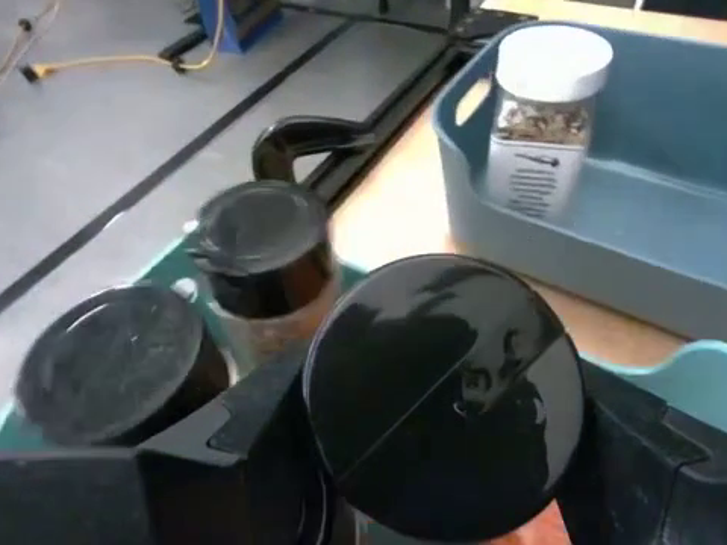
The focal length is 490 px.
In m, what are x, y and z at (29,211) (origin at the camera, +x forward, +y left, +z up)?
(1.695, 1.166, 0.214)

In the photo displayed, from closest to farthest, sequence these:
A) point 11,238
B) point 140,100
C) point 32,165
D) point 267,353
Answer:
1. point 267,353
2. point 11,238
3. point 32,165
4. point 140,100

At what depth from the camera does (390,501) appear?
0.074 metres

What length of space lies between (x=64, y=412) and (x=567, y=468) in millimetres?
104

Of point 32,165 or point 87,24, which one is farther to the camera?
point 87,24

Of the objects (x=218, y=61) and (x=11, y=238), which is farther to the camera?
(x=218, y=61)

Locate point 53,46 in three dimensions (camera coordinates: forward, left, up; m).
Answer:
(2.595, 1.651, 1.207)

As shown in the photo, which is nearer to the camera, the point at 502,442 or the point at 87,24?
the point at 502,442

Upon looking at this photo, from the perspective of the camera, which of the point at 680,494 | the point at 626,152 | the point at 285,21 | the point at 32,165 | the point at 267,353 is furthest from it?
the point at 285,21

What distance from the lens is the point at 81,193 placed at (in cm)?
173.7

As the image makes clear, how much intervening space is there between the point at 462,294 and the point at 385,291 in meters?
0.013

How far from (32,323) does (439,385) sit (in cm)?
160.2

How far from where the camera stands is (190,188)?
5.581ft

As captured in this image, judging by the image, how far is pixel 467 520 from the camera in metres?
0.073

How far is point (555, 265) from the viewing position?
24.2 centimetres

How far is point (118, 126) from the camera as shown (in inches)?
79.32

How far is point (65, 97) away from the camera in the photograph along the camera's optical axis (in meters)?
2.216

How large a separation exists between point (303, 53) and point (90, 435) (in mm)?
2464

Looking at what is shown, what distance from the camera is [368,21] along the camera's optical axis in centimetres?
251.4

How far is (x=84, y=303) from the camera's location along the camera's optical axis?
0.423 ft

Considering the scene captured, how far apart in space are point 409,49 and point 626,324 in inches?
90.38

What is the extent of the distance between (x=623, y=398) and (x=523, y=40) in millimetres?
186

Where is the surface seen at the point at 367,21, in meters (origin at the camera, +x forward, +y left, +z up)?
(2.514, -0.019, 1.283)
